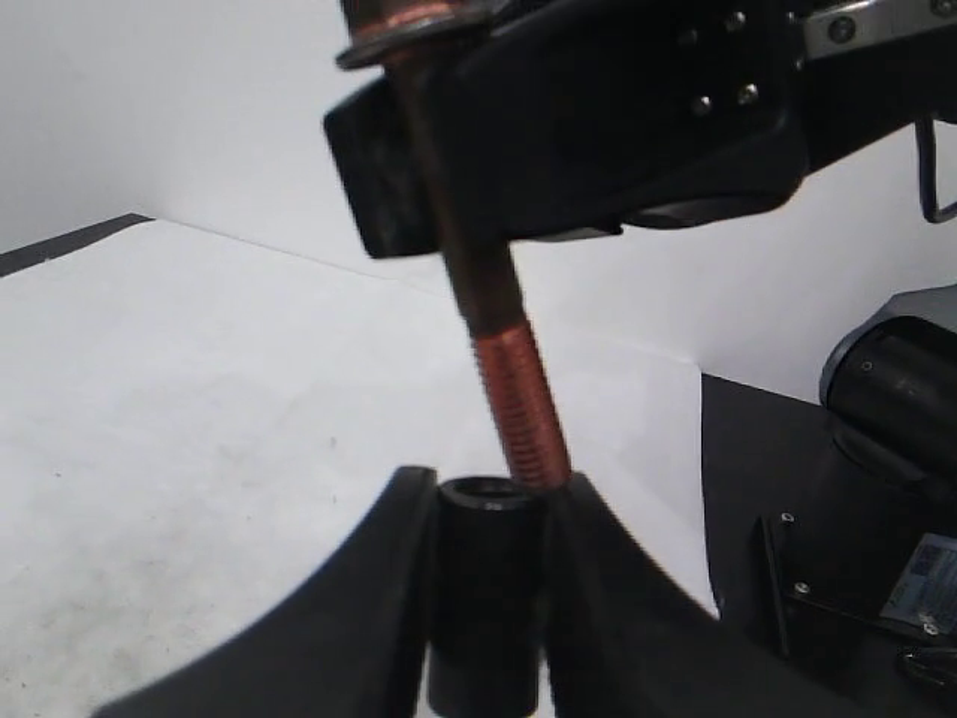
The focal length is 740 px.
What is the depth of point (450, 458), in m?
0.500
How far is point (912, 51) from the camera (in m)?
0.129
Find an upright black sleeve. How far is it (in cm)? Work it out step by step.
Pixel: (486, 600)
Endpoints: (433, 595), (540, 600)
Size in the image = sqrt((540 - 433)**2 + (600 - 595)**2) = 107 px
True size ~ 1.6 cm
Depth = focal length * true size / size in the image = 740 * 1.6 / 107 = 11.1 cm
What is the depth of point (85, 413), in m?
0.477
